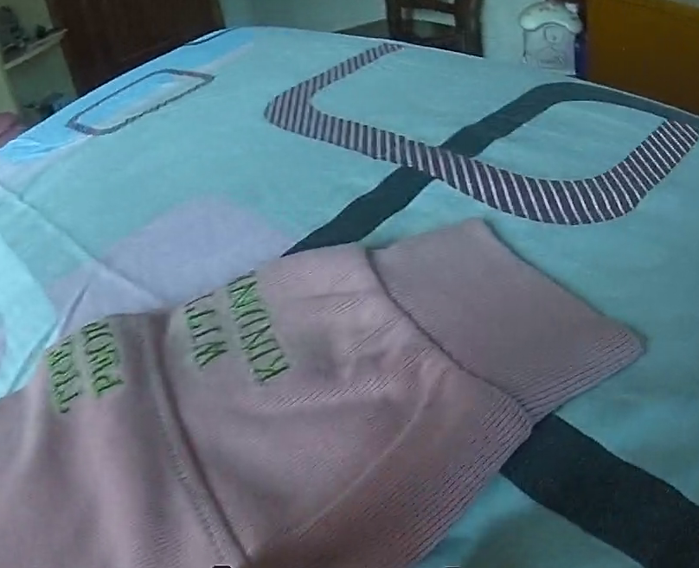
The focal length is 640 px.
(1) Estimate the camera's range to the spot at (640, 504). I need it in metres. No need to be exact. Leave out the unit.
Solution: 0.16
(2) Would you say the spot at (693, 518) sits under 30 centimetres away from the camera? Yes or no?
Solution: yes
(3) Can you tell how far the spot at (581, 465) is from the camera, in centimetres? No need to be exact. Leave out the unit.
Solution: 18
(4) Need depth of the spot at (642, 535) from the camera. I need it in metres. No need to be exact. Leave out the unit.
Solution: 0.15
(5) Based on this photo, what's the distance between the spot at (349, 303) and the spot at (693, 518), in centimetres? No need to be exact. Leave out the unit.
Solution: 15
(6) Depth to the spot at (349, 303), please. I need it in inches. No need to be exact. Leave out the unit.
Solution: 10
